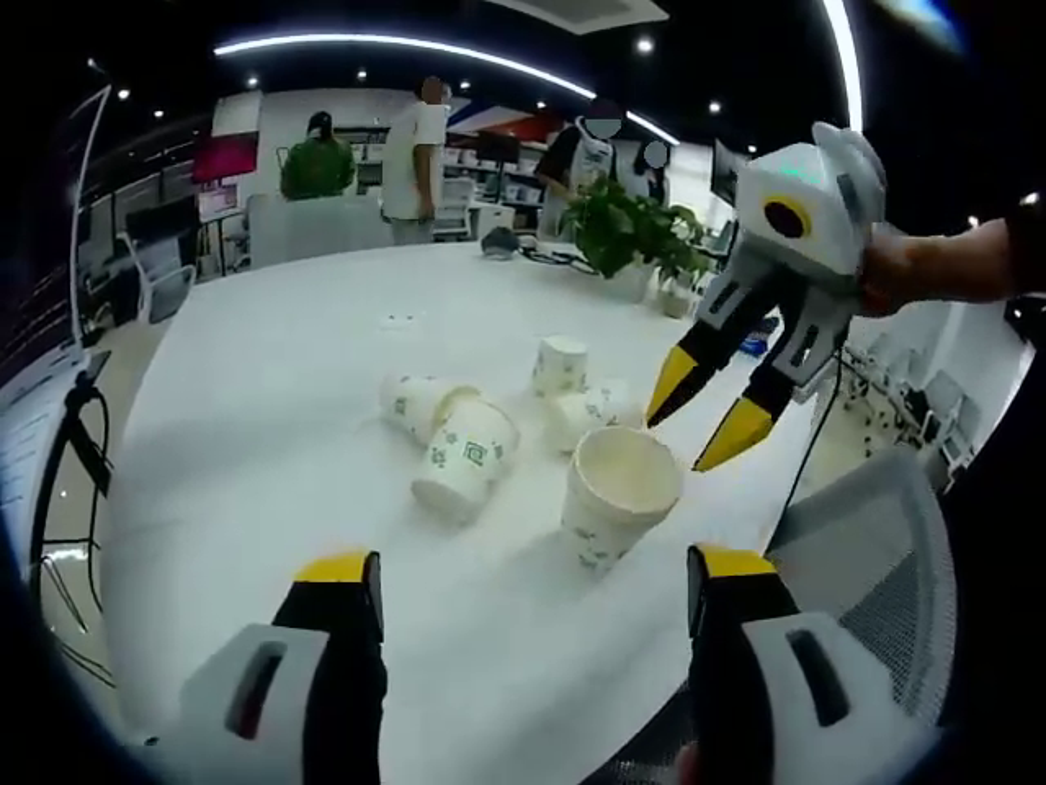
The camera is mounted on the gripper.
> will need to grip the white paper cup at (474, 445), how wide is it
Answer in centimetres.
about 5.9 cm
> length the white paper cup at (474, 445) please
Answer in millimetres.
about 99 mm
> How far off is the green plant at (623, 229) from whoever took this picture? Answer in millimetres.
about 718 mm
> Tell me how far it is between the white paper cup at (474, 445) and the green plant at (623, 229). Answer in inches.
about 26.3 in
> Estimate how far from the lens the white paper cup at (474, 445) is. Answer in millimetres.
about 263 mm
